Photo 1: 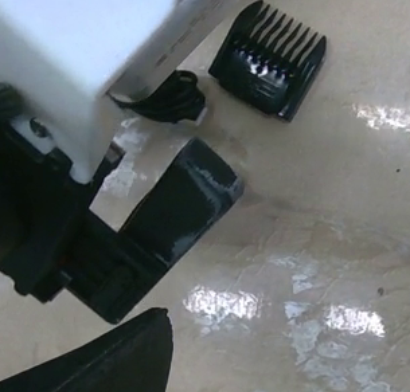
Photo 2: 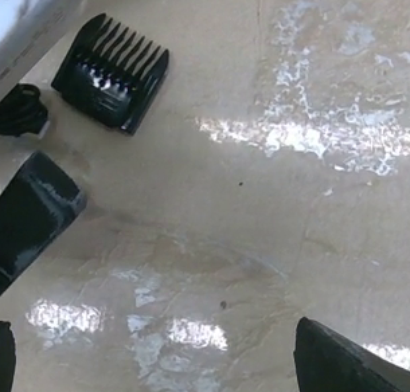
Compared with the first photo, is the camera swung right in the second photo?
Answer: Yes
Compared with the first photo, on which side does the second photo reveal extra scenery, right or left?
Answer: Right
